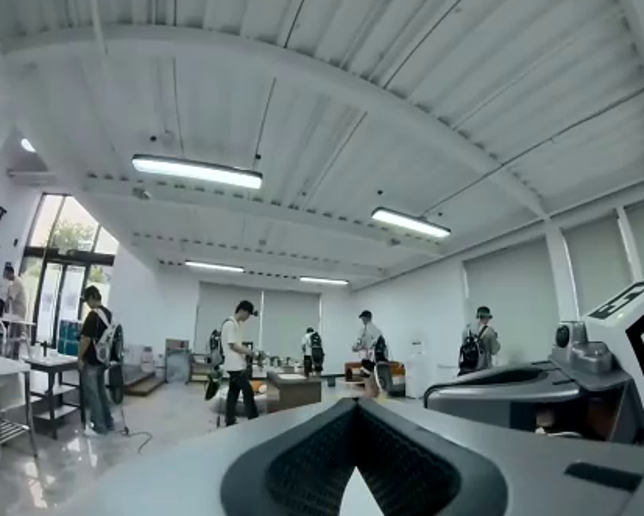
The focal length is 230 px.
pixel (462,180) z distance from camera - 2.34 meters
3D distance between pixel (409,125) and pixel (200,364) - 6.19 meters
foreground pick, pixel (200,364) vs pixel (409,125) - pixel (409,125)
distance camera to pixel (395,340) - 4.79 meters
pixel (368,300) z distance from camera - 5.68 meters
